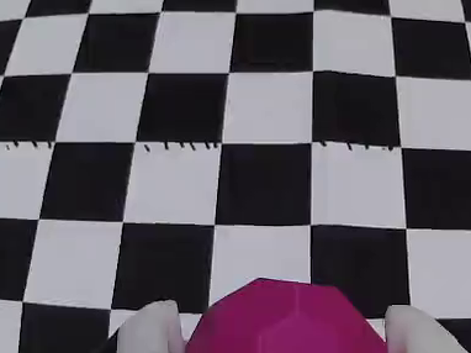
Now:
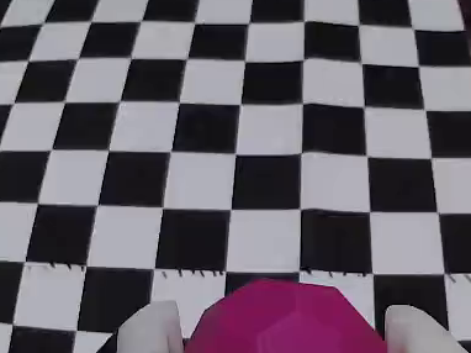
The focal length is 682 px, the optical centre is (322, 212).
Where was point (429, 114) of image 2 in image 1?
out of view
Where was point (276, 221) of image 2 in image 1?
[285, 86]
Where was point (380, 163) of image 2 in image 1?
[407, 25]
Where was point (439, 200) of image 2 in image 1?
out of view
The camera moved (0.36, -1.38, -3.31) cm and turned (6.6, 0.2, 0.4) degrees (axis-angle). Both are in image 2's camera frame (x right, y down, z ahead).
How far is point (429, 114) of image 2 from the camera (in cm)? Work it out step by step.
In image 1: out of view, so can't triangulate
Depth by eye ≈ 21.8 cm
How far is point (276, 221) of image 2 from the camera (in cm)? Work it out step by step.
In image 1: (285, 86)
Lens distortion: small
Without the rotation = (285, 86) rotated by (-6.6, -0.2, -0.4) degrees = (283, 166)
Disparity in y = 166 − 221 = -55 px
Pixels from centre = 166 − 212 = -46 px
Depth = (focal length × move down − pixels from centre × move ahead) / disparity = (682 × (-1.38) − (-46) × (-3.31)) / (-55) = (-941.16 − 152.26) / (-55) = -1093.42 / (-55) = 19.9 cm
